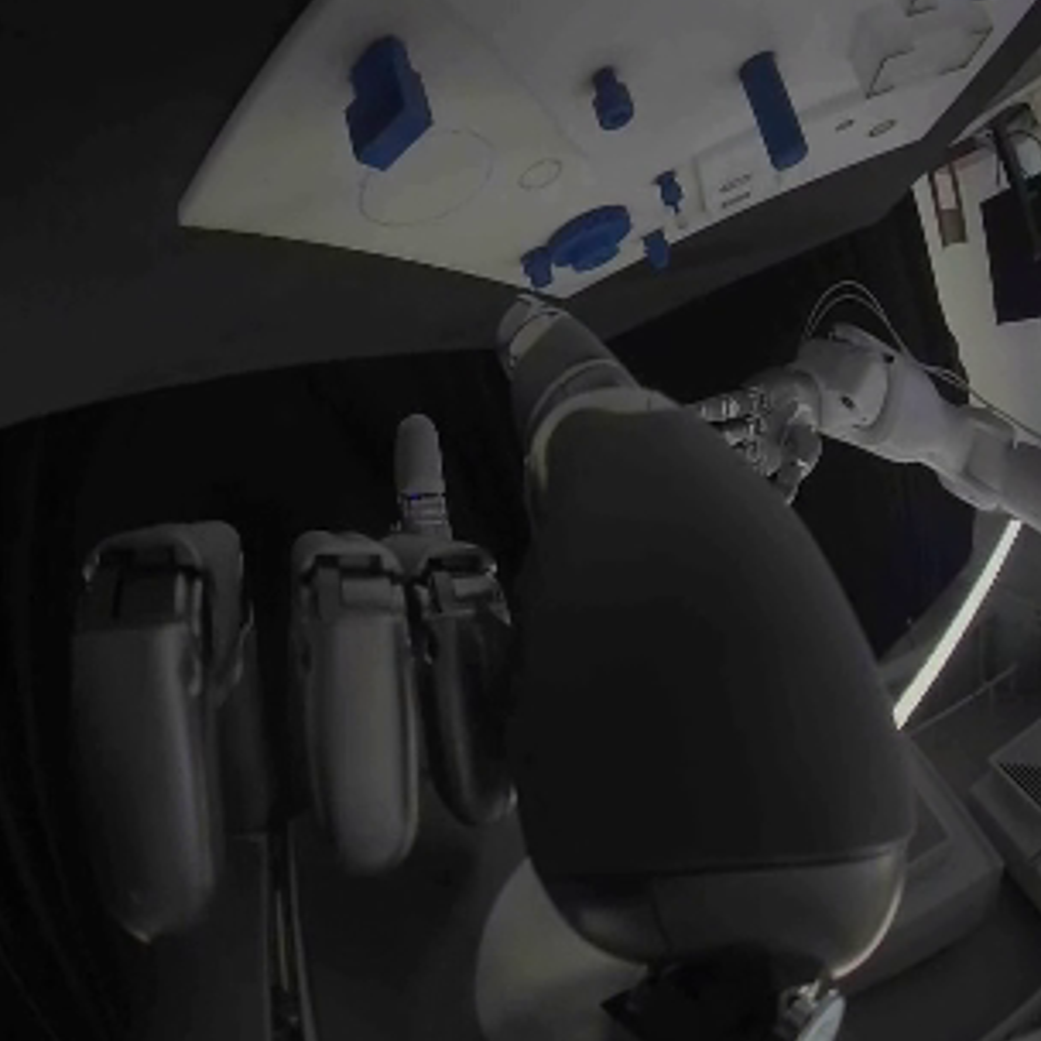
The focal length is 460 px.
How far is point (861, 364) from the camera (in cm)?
46.8
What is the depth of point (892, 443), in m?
0.48
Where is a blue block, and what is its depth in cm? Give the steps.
Position in the image: (388, 107)
Endpoints: (388, 39), (388, 169)
Apparent size = 169 − 39 = 130 px
True size ≈ 3.1 cm
Depth = focal length × true size / apparent size = 460 × 3.1 / 130 = 11.0 cm
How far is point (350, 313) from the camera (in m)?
0.29
